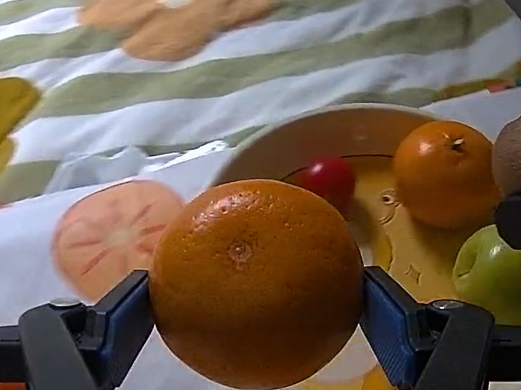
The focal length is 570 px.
<question>How much distance lies between the large orange at (257, 275) and the bowl at (357, 136), point to point (mm)? Just the number.</question>
<answer>226</answer>
<question>How wide does the large orange at (257, 275) measure (mm)? Just the number.</question>
<answer>50</answer>
<question>Give me the depth of the bowl at (357, 136). Measure in mm. Just the number.</question>
<answer>338</answer>
